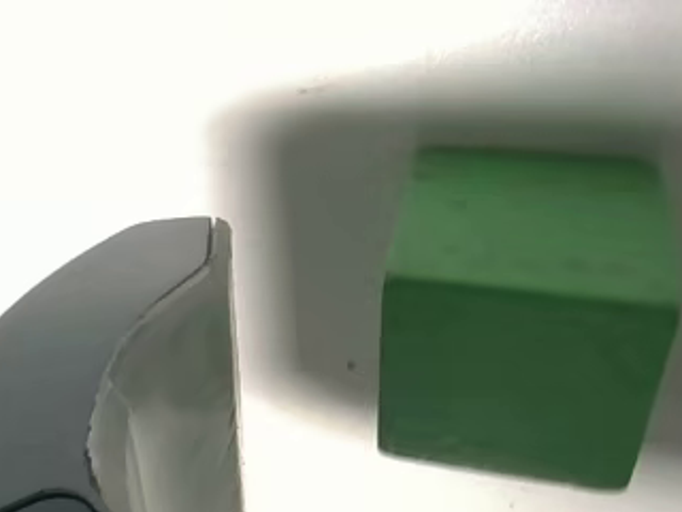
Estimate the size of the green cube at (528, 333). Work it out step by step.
True span ≈ 5.4 cm
Opposite edges: (518, 475), (541, 154)
Apparent span = √((541 - 518)² + (475 - 154)²) = 322 px
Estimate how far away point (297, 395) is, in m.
0.200
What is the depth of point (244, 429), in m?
0.213
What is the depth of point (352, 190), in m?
0.160
